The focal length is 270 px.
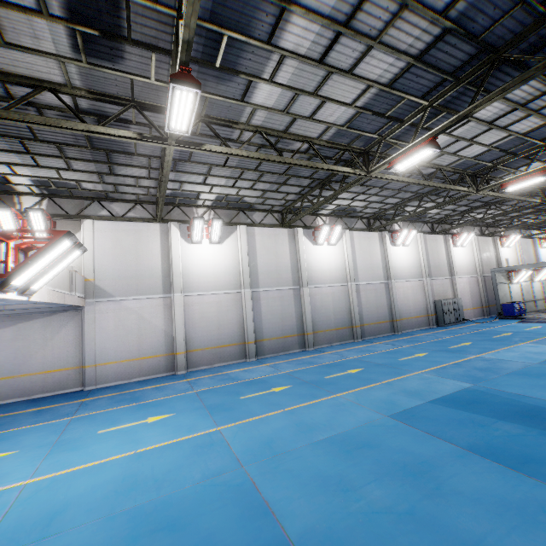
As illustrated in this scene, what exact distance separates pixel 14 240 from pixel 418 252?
25051mm

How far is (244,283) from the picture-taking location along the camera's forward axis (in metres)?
16.1

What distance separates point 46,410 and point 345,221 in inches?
764

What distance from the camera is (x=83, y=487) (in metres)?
5.32

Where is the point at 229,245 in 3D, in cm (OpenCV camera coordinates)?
(-256, -165, 1623)

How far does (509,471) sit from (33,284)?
10.1 m

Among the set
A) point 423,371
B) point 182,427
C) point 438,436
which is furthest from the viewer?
point 423,371

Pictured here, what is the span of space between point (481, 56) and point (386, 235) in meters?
15.1

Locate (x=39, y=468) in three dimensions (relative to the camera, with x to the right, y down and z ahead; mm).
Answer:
(-5245, 4401, 6137)

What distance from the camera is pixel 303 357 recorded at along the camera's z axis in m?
15.5

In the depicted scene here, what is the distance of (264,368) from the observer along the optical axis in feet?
45.0

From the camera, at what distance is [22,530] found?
4.36m

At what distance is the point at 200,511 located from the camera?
443cm

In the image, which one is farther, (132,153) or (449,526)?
(132,153)

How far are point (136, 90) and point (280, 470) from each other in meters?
9.72

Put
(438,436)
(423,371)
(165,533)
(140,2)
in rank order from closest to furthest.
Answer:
(165,533) → (140,2) → (438,436) → (423,371)

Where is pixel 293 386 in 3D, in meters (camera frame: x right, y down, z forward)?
(0.80, 4.33, 10.46)

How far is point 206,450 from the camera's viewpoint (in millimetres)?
6285

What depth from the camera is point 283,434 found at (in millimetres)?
6734

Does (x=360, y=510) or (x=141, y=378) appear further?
(x=141, y=378)

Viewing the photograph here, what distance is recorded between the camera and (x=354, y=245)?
66.7 ft

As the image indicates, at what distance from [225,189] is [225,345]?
845 cm

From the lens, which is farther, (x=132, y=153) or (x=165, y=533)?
(x=132, y=153)
